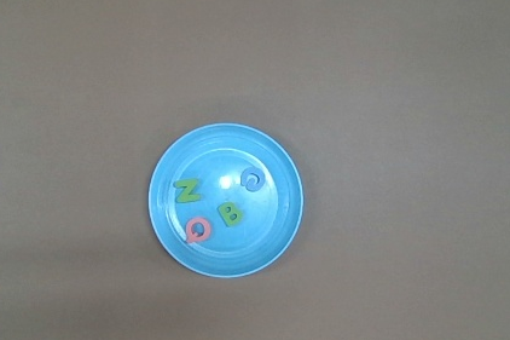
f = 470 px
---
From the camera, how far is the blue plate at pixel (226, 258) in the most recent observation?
Around 61.6 centimetres.
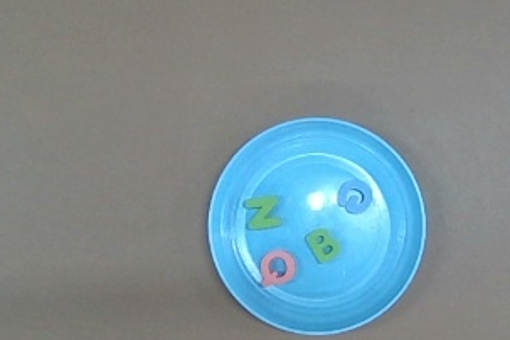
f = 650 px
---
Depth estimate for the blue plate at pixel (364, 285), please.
About 61.2 centimetres.
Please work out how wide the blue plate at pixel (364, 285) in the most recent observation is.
Somewhere near 20.1 centimetres.
